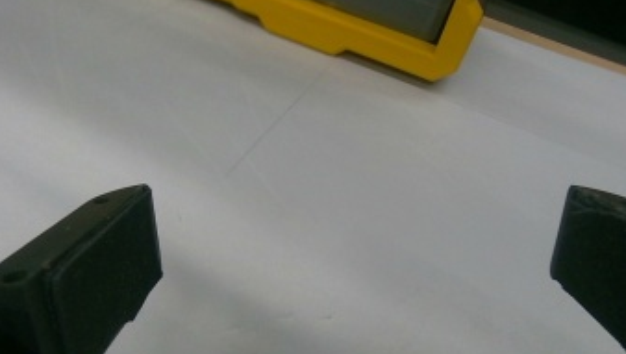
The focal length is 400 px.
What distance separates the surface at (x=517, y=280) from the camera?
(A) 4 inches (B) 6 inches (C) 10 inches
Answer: B
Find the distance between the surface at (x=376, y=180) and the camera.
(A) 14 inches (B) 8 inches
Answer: B
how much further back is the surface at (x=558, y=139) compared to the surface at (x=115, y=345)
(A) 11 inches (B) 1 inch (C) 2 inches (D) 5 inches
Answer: D
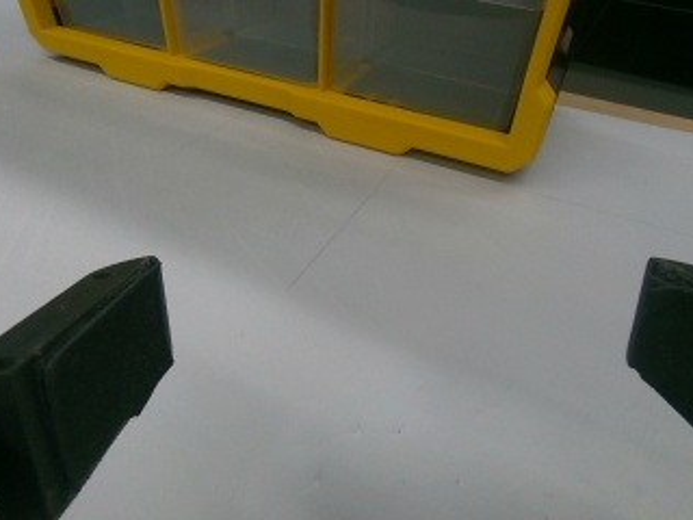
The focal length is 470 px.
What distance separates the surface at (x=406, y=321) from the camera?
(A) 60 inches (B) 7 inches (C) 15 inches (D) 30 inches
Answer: B
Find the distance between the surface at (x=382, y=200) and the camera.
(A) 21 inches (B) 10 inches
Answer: B
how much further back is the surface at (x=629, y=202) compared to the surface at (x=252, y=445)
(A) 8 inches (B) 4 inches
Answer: B
